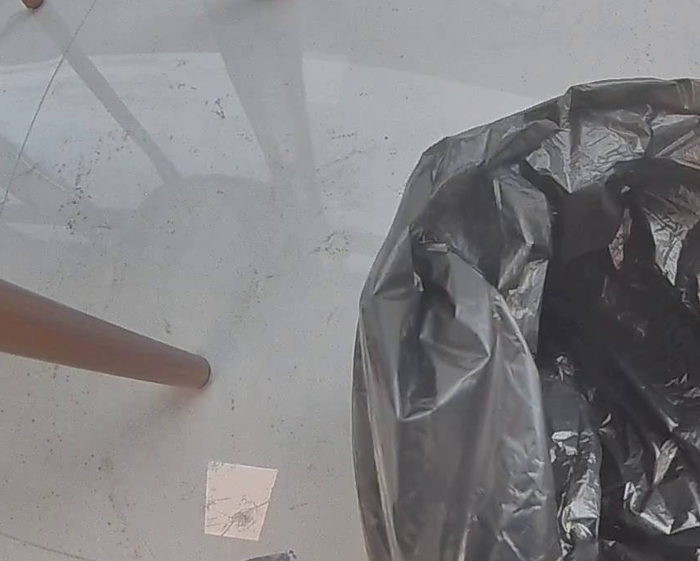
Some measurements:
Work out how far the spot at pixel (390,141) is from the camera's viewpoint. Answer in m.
0.426
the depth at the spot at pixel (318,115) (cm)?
43.4
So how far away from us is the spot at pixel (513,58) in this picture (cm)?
45.8
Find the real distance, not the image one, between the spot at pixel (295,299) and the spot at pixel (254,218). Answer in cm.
8.5
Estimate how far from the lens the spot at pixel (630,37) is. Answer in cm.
47.8
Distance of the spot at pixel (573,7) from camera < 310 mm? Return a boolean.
false
